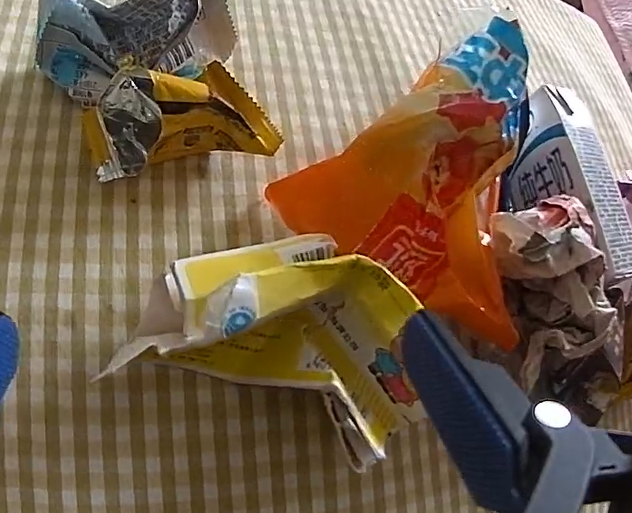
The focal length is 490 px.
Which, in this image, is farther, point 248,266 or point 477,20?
point 477,20

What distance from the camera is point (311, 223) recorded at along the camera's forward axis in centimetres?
19.5

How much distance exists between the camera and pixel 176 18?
6.59 inches

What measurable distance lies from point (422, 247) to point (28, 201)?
155 millimetres

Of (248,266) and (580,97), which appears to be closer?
(248,266)

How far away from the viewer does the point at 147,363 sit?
0.168 metres

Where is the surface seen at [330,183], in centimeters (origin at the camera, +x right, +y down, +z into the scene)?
(0.6, -2.8, 18.8)

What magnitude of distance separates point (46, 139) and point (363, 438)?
171mm

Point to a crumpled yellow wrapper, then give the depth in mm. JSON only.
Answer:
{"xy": [279, 340], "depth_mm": 173}

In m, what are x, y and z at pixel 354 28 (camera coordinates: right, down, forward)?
(0.028, -0.133, 0.269)

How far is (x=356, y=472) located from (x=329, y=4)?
0.254 m

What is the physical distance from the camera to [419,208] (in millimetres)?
182

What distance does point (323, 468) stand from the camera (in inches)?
7.13

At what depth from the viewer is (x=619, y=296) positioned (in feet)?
0.727

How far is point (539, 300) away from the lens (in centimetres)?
21.1

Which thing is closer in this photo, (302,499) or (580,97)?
(302,499)

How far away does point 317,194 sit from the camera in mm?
191

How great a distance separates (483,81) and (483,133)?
0.021m
